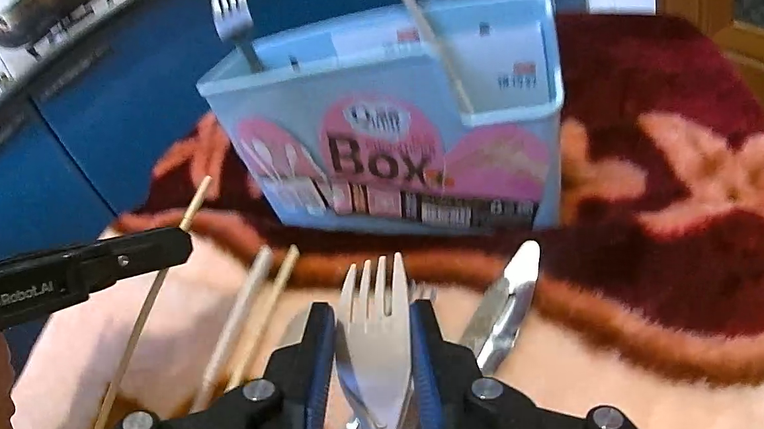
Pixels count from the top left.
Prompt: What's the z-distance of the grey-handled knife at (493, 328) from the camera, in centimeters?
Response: It's about 16.5 cm away.

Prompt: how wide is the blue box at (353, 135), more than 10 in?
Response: No.

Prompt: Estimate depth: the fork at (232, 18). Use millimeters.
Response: Around 233 mm.

